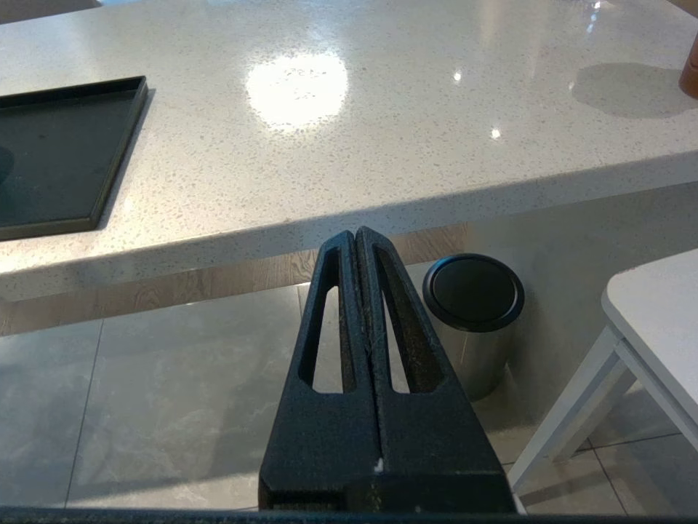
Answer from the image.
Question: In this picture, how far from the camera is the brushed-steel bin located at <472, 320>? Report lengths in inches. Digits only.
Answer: 36.9

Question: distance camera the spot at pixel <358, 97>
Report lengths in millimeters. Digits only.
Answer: 508

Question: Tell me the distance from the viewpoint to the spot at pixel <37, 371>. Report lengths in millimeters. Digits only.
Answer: 1248

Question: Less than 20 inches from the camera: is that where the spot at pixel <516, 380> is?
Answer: No

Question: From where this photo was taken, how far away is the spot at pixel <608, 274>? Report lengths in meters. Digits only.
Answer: 0.738

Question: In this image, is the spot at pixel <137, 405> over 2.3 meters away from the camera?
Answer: No

